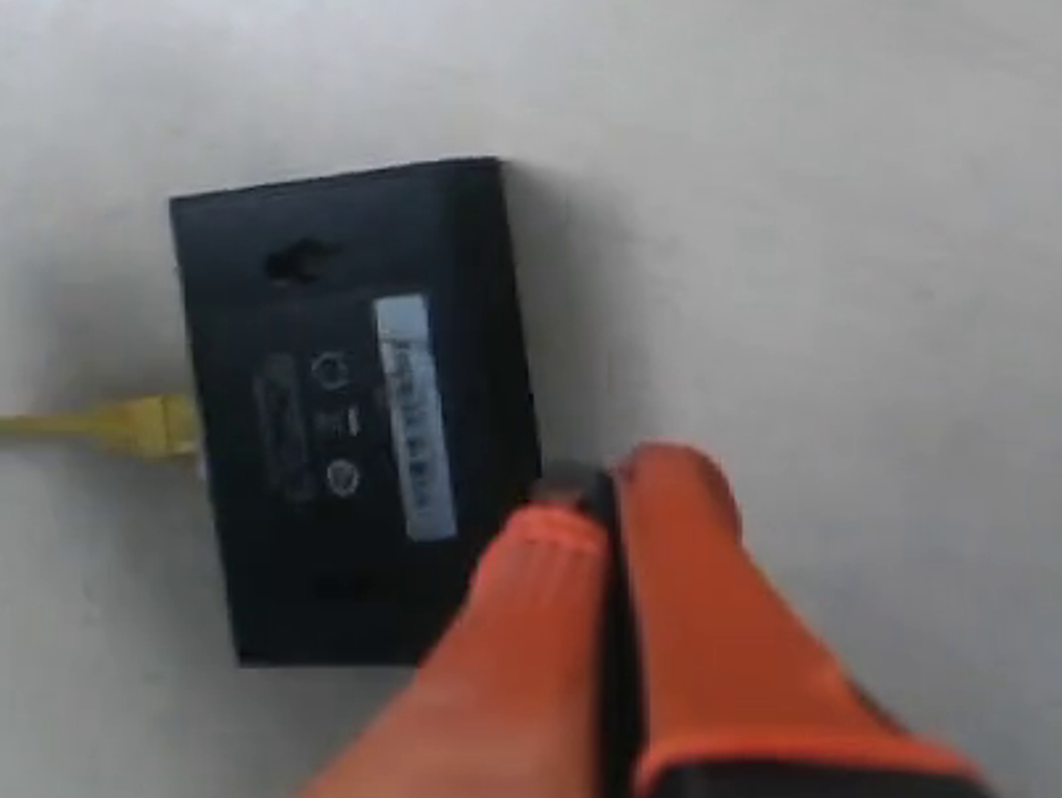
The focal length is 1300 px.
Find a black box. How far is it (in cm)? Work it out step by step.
Position in the image: (352, 299)
Edges: (334, 179), (401, 660)
Size in pixels = √((401 - 334)² + (660 - 179)²) = 486 px
Real size ≈ 8.2 cm
Distance from the camera = focal length × real size / size in pixels = 1300 × 8.2 / 486 = 21.9 cm
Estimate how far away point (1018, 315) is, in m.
0.210
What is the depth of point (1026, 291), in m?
0.209
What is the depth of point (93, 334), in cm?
27.2
